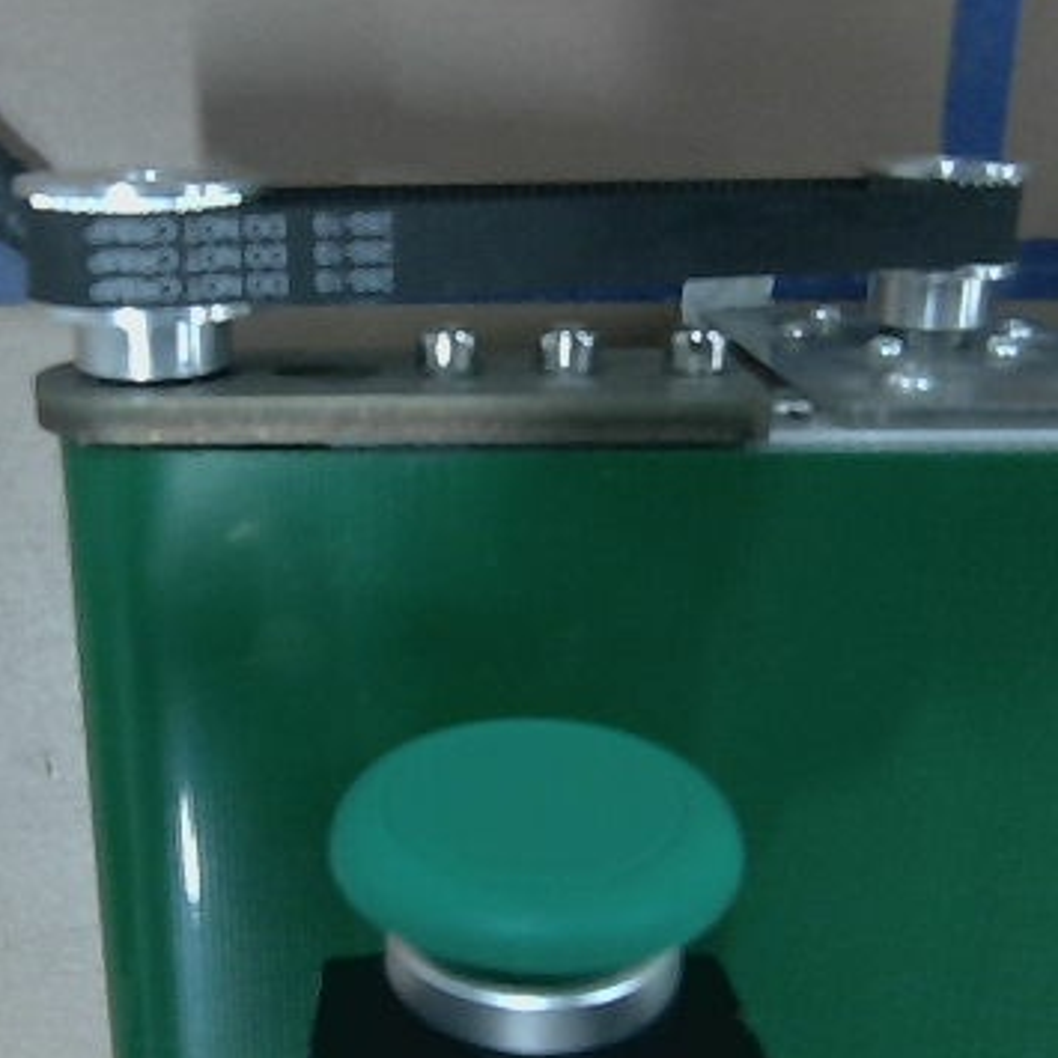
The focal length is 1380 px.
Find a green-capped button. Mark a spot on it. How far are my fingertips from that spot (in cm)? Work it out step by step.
Where the fingertips would meet: pixel (517, 1043), depth ≈ 16.0 cm
Green-capped button: pixel (526, 847), depth ≈ 14.0 cm
Forward = object depth - fingertip depth = 14.0 - 16.0 = -2.0 cm
Right of the fingertips ≈ -0.1 cm
Down from the fingertips ≈ -2.7 cm
Distance = sqrt(forward^2 + right^2 + down^2) = sqrt((-2.0)^2 + (-0.1)^2 + (-2.7)^2) = 3.4 cm
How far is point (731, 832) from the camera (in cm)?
14.3
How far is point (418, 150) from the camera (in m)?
0.21
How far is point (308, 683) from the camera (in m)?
0.16
